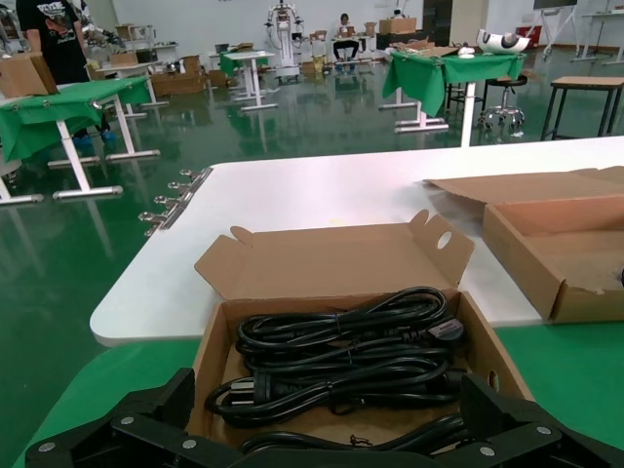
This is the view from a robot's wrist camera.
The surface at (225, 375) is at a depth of 360 millimetres.
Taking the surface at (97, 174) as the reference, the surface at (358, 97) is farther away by 1864 millimetres.
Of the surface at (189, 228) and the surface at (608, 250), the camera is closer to the surface at (608, 250).
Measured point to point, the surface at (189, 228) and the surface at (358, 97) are 5181 millimetres apart.
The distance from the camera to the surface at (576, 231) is 519 millimetres.
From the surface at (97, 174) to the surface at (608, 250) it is 3877 millimetres.
